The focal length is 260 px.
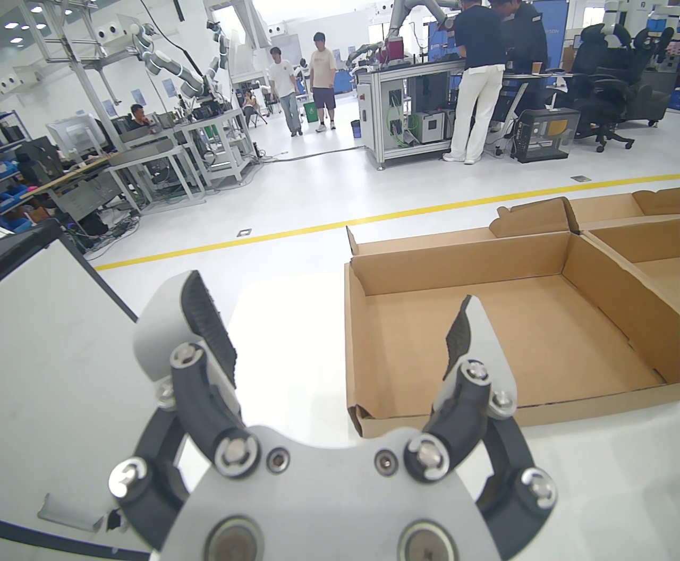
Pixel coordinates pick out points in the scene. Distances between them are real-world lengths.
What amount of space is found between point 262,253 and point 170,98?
12.816 ft

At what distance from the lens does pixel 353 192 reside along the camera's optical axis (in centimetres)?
253.9

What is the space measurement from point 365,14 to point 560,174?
445.0 cm

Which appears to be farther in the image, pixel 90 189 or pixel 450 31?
pixel 90 189

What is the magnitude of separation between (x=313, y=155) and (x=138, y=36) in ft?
7.828

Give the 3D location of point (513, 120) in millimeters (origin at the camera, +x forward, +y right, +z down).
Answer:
(2575, 1944, -1746)

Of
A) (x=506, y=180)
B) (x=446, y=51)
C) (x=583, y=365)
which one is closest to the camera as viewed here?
(x=583, y=365)

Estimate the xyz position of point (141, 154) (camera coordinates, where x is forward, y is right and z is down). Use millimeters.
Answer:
(2984, -2345, -1594)

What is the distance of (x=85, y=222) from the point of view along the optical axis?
9.447 feet

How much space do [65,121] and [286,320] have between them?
4.221m

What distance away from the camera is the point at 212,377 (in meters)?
0.078

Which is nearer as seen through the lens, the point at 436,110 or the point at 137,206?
the point at 436,110

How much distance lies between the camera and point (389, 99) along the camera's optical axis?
8.453 ft

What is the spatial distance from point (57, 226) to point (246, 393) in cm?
42.6

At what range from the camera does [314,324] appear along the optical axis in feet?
1.258

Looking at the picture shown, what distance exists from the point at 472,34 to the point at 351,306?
301.7 cm

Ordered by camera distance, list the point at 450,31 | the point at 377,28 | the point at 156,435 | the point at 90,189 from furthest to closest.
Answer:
the point at 377,28 > the point at 90,189 > the point at 450,31 > the point at 156,435

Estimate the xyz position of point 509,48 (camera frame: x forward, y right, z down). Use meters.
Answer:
(2.255, 1.743, -2.311)

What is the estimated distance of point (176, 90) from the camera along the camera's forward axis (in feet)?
12.366

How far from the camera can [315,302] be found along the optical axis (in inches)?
16.52

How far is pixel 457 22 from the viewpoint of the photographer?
6.661ft

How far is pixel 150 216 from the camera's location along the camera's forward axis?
3.154 metres

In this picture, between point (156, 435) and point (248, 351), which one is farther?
point (248, 351)
